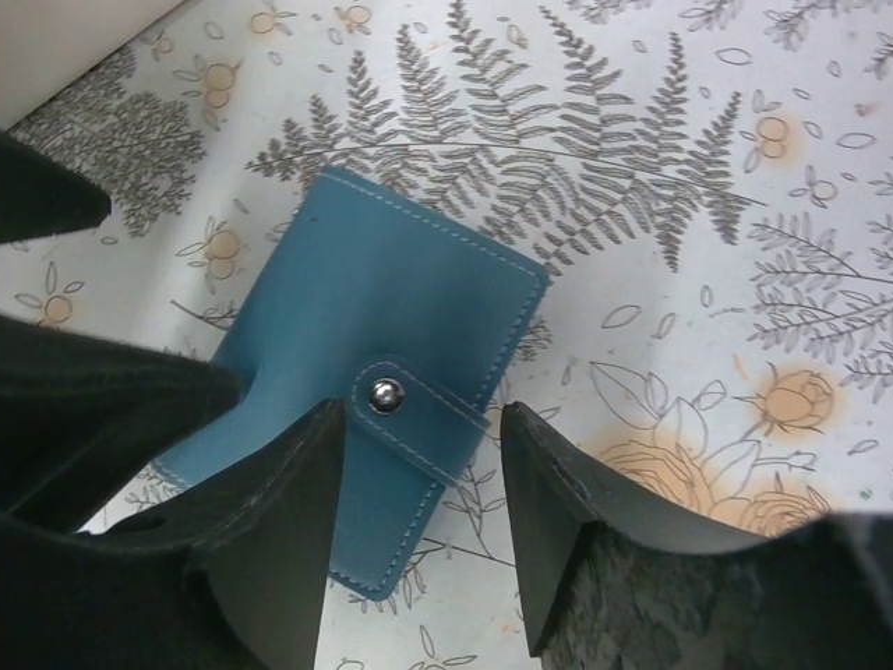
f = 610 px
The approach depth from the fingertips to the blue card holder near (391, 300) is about 0.03 meters.
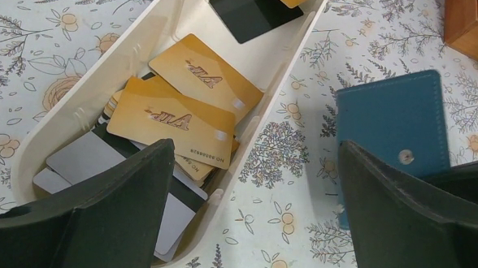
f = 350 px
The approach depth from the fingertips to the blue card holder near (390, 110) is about 0.06 meters.
